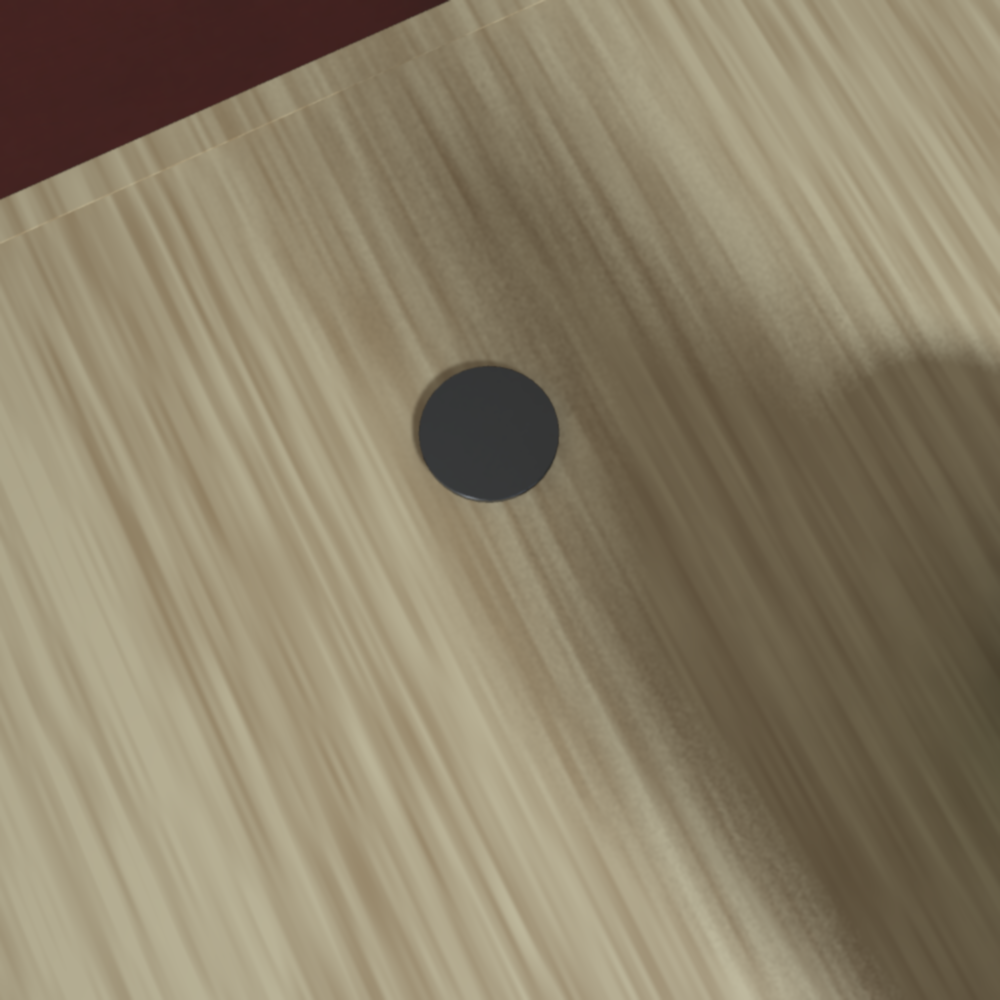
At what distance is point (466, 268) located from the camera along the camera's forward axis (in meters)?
0.255

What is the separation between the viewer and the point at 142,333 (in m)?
0.252

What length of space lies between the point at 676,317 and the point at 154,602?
0.107m

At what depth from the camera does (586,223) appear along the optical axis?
257 millimetres

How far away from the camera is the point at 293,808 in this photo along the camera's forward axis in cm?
23.1

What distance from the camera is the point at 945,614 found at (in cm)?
23.9

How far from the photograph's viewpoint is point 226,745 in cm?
23.4

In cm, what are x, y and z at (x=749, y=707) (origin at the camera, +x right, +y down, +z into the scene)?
(4.3, 3.6, 23.6)

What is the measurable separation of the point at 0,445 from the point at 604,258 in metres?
0.116

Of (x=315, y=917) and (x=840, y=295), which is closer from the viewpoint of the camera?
(x=315, y=917)

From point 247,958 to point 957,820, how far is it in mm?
121

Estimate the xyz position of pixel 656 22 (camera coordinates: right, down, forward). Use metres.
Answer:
(0.031, -0.094, 0.268)

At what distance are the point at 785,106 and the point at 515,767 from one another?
136 mm

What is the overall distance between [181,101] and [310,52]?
8.2 cm

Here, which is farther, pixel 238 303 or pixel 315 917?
pixel 238 303

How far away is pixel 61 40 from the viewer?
708 millimetres

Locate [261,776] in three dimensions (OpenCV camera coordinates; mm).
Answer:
(-41, 47, 233)

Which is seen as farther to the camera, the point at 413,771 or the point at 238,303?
the point at 238,303

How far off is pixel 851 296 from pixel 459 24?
3.64 inches

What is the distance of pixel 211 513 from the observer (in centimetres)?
24.4

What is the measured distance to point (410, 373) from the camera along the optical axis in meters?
0.250
